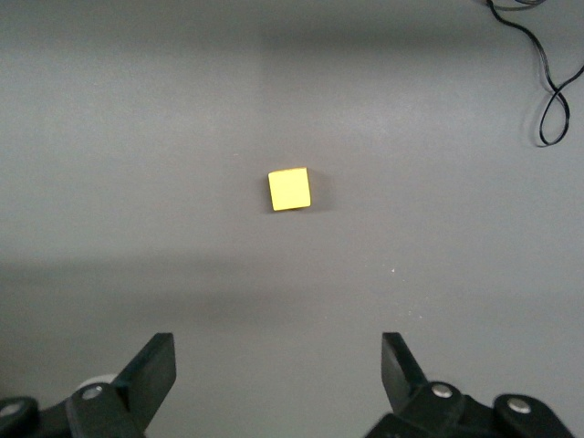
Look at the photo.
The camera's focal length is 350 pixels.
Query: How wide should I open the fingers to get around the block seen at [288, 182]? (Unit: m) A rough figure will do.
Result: around 0.05 metres
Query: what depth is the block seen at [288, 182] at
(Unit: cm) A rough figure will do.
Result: around 46 centimetres
